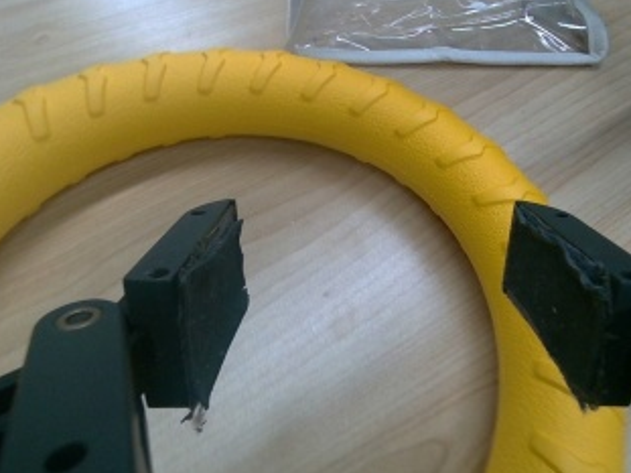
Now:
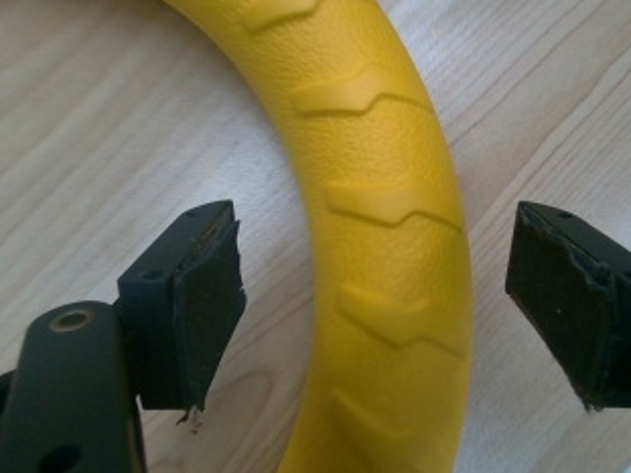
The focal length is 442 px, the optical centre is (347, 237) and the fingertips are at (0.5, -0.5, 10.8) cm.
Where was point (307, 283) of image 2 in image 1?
[484, 372]
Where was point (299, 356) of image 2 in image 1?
[471, 431]
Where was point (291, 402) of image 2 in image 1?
[462, 470]
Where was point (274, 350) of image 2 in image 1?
[449, 424]
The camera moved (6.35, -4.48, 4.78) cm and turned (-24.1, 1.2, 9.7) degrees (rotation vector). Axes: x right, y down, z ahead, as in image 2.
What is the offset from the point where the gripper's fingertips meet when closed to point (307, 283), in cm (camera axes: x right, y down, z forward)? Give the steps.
Match in image 1: (484, 372)
Lens distortion: small
Without the rotation = (484, 372) rotated by (24.1, -1.2, -9.7) degrees = (475, 159)
Parallax in x = 475 - 307 = 168 px
Pixels from centre = 475 - 347 = 128 px
Depth = (focal length * move right - pixels from centre * move ahead) / parallax = (442 * 6.35 - 128 * 4.78) / 168 = (2806.7 - 611.84) / 168 = 2194.86 / 168 = 13.1 cm
Right of the camera = (x - centre x) * depth / focal length = (307 - 347) * 13.1 / 442 = -1.2 cm
Down from the camera = (y - centre y) * depth / focal length = (283 - 237) * 13.1 / 442 = 1.4 cm
From the fingertips = (right, down, depth) - fingertips = (-1.2, 1.4, 13.1) - (0.5, -0.5, 10.8) = (-1.7, 1.9, 2.3) cm
Between the fingers? no
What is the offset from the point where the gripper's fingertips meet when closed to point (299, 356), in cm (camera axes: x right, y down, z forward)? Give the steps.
Match in image 1: (471, 431)
Lens distortion: small
Without the rotation = (471, 431) rotated by (24.1, -1.2, -9.7) degrees = (465, 214)
Parallax in x = 465 - 299 = 166 px
Pixels from centre = 465 - 347 = 118 px
Depth = (focal length * move right - pixels from centre * move ahead) / parallax = (442 * 6.35 - 118 * 4.78) / 166 = (2806.7 - 564.04) / 166 = 2242.66 / 166 = 13.5 cm
Right of the camera = (x - centre x) * depth / focal length = (299 - 347) * 13.5 / 442 = -1.5 cm
Down from the camera = (y - centre y) * depth / focal length = (356 - 237) * 13.5 / 442 = 3.6 cm
From the fingertips = (right, down, depth) - fingertips = (-1.5, 3.6, 13.5) - (0.5, -0.5, 10.8) = (-2.0, 4.1, 2.7) cm
Between the fingers? no
